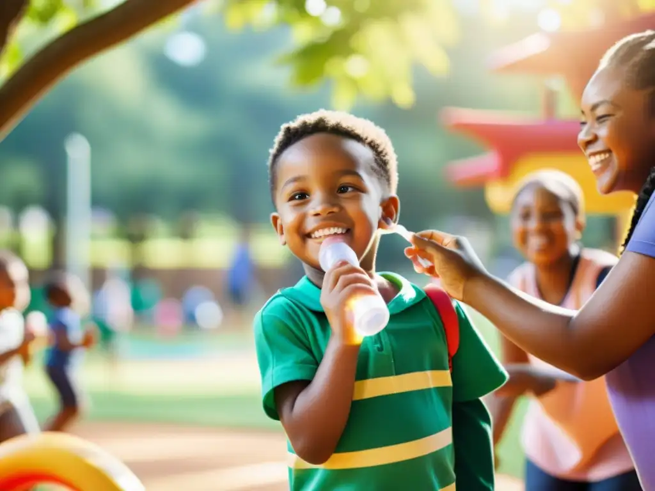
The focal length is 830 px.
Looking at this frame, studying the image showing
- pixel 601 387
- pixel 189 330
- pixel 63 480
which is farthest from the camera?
pixel 189 330

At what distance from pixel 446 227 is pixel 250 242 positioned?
7418 mm

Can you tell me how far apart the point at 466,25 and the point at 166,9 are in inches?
893

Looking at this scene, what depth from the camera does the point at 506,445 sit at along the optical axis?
7.49 meters

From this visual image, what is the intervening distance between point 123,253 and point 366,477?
29938 mm

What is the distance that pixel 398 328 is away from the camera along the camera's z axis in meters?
1.70

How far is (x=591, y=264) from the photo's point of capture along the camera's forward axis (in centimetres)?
308

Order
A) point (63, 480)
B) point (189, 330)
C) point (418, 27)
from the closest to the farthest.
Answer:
point (63, 480), point (418, 27), point (189, 330)

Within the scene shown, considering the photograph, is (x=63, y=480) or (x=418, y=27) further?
(x=418, y=27)

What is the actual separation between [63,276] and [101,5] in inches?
137

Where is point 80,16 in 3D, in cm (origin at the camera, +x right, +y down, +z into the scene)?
(-142, -131, 476)

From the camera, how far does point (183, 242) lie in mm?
29953

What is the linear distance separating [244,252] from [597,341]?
21090mm

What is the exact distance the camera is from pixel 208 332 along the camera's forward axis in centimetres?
2016

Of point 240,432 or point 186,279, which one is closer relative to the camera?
point 240,432

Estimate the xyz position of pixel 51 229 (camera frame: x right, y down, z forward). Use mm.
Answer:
(-8819, -521, 26484)

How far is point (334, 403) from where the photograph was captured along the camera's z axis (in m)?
1.52

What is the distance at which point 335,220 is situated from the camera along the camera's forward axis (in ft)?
5.54

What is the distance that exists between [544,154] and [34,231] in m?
29.0

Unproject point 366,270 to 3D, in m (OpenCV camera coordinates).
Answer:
(0.09, 0.05, 1.82)

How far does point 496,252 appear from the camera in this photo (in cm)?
3086

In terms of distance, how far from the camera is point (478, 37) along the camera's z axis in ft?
84.0

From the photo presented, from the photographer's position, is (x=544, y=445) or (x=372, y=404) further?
(x=544, y=445)
